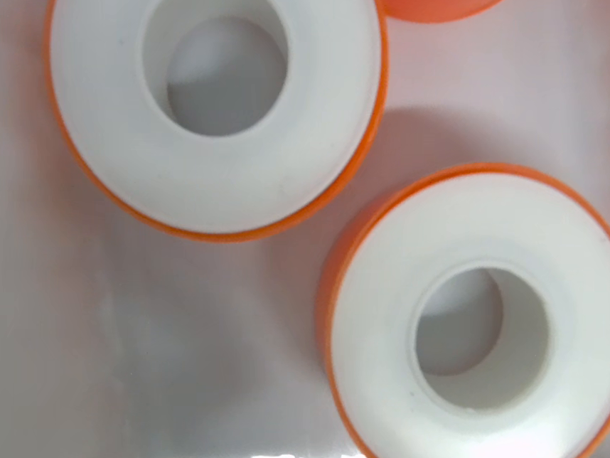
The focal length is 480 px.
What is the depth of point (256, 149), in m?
0.099
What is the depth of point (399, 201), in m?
0.103
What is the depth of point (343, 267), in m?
0.104
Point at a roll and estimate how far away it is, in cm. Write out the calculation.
Position in the image: (185, 136)
Edges: (48, 52), (386, 52)
Apparent span = 386 − 48 = 338 px
Physical span ≈ 6.9 cm
Depth = focal length × physical span / apparent span = 480 × 6.9 / 338 = 9.8 cm
